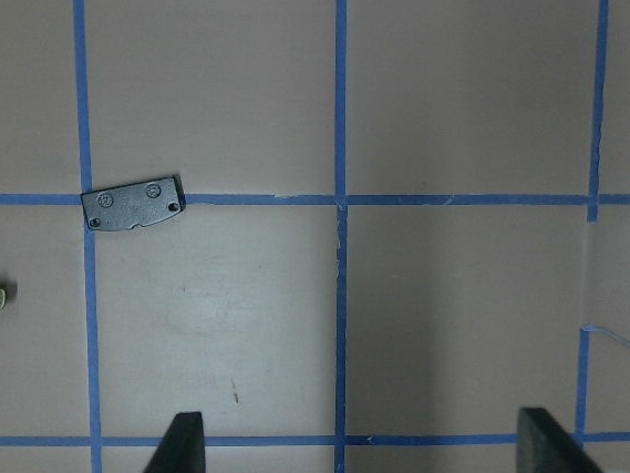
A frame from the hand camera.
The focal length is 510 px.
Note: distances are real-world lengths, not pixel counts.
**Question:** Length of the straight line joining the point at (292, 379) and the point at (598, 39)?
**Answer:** about 434 millimeters

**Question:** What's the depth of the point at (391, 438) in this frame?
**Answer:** about 511 millimeters

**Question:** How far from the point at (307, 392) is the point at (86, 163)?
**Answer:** about 304 millimeters

